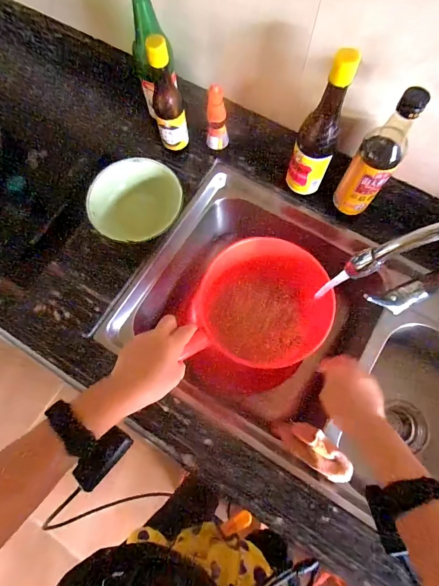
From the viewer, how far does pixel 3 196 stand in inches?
26.59

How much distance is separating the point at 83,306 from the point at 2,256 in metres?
0.242

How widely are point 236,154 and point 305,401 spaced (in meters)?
0.492

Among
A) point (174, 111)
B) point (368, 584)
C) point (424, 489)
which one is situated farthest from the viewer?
point (174, 111)

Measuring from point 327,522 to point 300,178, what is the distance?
1.811ft

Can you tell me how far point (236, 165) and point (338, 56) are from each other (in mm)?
298

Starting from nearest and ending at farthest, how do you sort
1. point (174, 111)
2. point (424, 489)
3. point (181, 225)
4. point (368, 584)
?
point (424, 489)
point (368, 584)
point (174, 111)
point (181, 225)

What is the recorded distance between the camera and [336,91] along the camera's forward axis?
0.439 metres

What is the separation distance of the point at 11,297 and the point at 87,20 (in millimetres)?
888

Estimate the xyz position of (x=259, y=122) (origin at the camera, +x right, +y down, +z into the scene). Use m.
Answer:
(0.078, -0.331, 0.631)

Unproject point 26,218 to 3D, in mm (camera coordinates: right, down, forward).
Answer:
(-417, -161, 700)

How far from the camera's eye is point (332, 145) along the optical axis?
0.504m

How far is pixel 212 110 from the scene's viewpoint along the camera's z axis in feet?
1.877

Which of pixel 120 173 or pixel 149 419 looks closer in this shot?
pixel 149 419

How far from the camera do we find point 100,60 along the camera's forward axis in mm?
729

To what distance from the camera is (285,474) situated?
0.517 m

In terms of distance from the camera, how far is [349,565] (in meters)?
0.460

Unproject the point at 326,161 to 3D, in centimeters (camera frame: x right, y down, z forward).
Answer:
(17.4, -21.4, 52.7)

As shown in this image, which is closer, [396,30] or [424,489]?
[424,489]

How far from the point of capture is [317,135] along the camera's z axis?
496 millimetres

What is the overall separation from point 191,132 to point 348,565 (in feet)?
2.563

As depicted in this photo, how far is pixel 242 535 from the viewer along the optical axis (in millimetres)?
471

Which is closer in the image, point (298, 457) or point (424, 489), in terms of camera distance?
point (424, 489)
